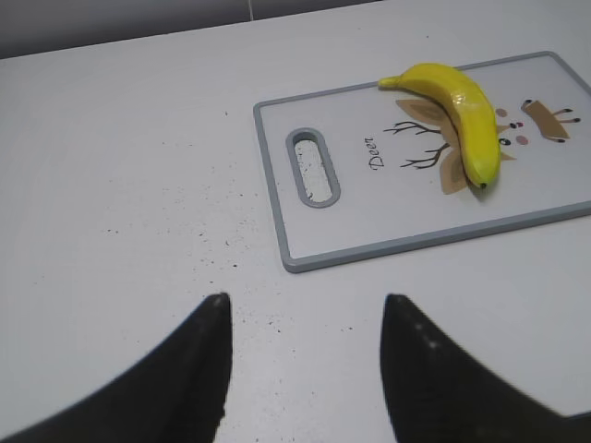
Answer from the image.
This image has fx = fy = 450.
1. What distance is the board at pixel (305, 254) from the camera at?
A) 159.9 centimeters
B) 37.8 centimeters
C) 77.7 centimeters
B)
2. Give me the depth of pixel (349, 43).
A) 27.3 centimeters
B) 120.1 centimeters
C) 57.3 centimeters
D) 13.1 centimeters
C)
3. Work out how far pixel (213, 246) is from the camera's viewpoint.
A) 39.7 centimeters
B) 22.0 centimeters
A)
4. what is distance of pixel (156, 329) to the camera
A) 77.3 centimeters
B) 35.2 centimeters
B)
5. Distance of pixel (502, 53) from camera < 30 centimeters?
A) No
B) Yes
A)
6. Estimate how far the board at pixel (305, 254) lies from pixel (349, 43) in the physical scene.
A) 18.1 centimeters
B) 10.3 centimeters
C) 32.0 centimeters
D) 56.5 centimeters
C)
